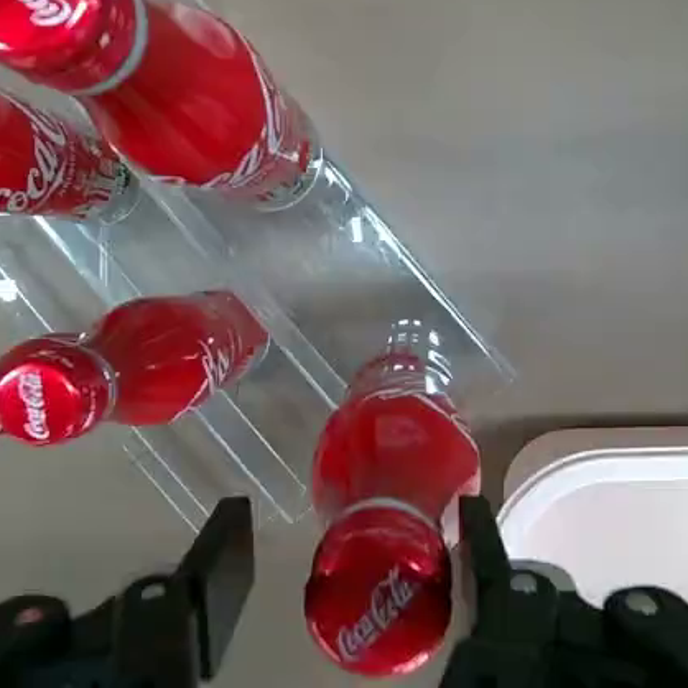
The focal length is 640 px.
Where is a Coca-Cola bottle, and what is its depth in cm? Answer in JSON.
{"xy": [155, 357], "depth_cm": 23.1}
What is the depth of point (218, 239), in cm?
44.7
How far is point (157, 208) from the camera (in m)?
0.447
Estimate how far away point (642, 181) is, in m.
0.427
